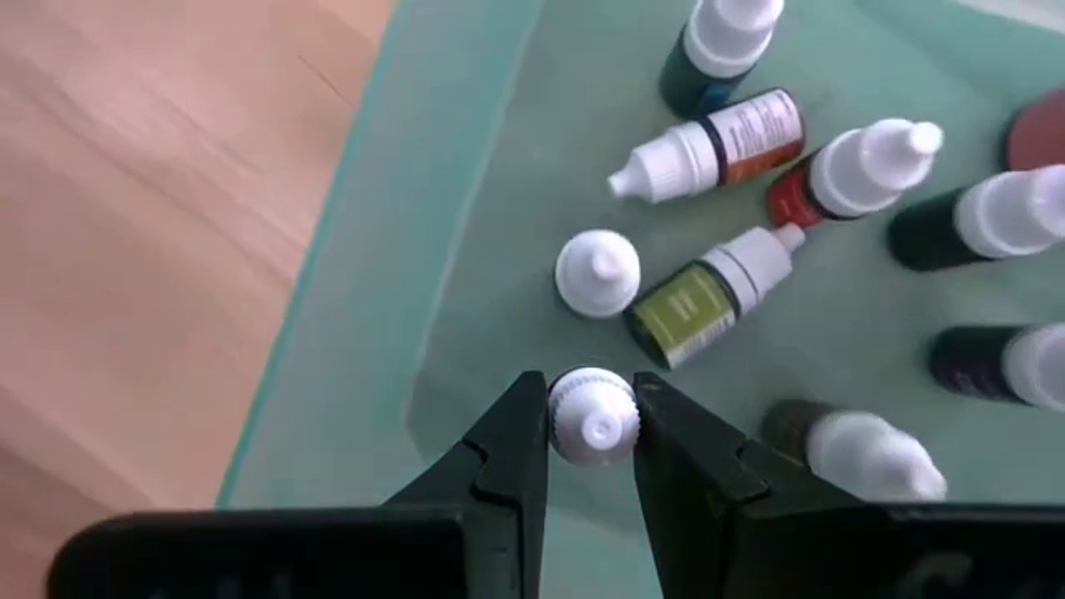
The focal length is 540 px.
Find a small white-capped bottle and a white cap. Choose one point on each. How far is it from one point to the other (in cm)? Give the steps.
Small white-capped bottle: at (852, 177), depth ≈ 11.5 cm
White cap: at (593, 405), depth ≈ 8.7 cm
Difference in the image plane ≈ 7.3 cm
Depth difference = 11.5 − 8.7 = 2.8 cm
Distance = √(difference in the image plane² + depth difference²) = √(7.3² + 2.8²) = 7.8 cm
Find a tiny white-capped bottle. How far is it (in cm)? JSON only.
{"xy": [844, 441], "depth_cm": 12.7}
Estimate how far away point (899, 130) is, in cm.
10.8
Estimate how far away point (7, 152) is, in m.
0.150
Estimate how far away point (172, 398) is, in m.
0.148
